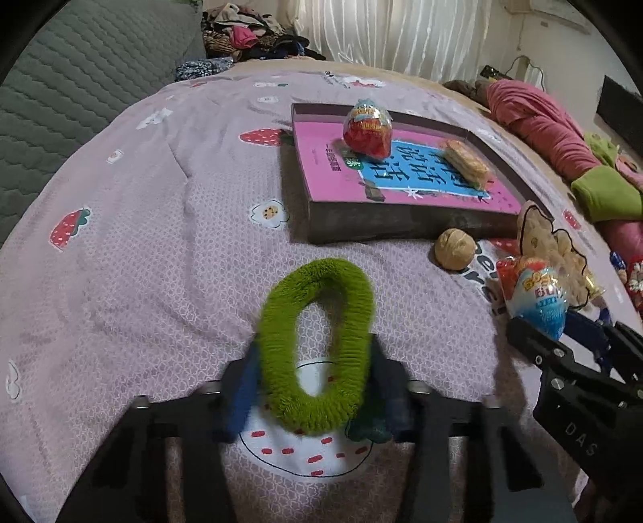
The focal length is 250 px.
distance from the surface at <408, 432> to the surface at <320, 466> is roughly 4.9 centimeters
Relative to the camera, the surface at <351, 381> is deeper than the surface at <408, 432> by 3.9 centimeters.
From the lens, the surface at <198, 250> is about 15.3 centimeters away.
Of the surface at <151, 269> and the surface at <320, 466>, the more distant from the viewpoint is the surface at <151, 269>.
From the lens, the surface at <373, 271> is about 16.2 centimeters away.
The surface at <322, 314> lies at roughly 13.5 centimeters from the camera.
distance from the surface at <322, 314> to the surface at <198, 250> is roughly 9.3 centimeters
